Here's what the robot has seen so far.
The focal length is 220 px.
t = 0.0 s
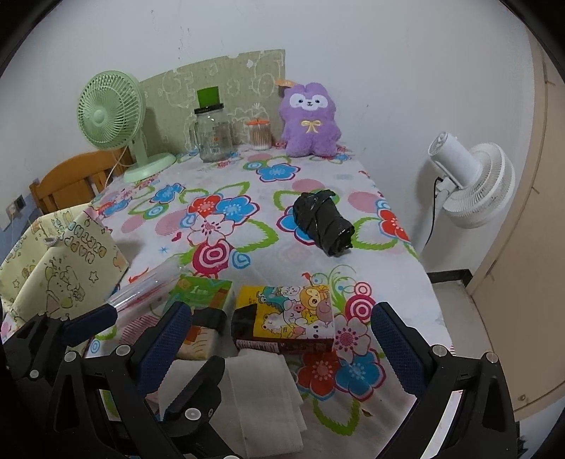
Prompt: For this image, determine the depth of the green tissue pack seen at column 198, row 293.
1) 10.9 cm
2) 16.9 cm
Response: 2)

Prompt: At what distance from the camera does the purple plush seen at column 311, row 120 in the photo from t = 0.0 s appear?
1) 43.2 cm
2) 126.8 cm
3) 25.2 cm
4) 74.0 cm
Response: 1)

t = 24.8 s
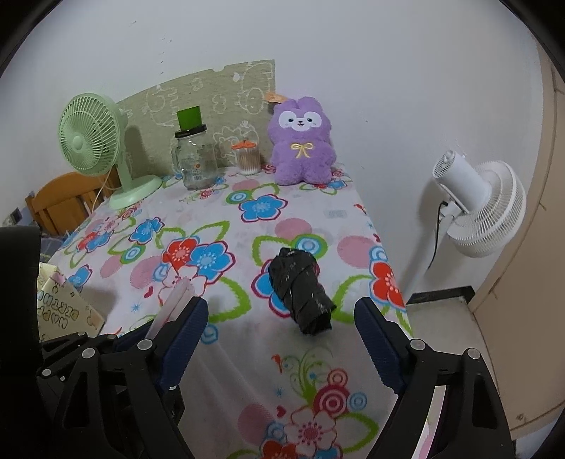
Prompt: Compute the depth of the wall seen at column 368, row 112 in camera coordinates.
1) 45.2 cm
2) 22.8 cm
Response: 1)

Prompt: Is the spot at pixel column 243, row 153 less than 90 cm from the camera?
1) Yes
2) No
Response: 1)

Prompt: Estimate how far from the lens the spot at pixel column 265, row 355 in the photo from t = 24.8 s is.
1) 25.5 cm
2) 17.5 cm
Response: 2)

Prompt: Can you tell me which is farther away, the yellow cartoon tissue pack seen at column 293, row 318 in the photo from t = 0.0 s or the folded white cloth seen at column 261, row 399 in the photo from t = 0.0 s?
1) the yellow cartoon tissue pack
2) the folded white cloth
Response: 1)

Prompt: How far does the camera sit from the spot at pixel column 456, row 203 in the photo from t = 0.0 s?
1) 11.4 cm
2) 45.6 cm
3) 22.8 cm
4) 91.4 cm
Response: 2)

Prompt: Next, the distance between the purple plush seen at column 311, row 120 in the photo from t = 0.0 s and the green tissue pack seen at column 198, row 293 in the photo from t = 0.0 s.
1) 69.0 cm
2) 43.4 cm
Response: 2)

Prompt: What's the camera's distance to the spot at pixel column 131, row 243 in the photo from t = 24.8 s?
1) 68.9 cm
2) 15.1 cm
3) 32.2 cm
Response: 3)

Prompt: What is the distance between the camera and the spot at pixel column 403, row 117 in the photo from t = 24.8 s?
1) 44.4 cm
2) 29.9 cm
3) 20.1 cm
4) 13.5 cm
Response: 1)

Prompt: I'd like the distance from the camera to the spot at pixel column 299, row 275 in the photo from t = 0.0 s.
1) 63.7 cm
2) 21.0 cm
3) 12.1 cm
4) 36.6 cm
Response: 2)

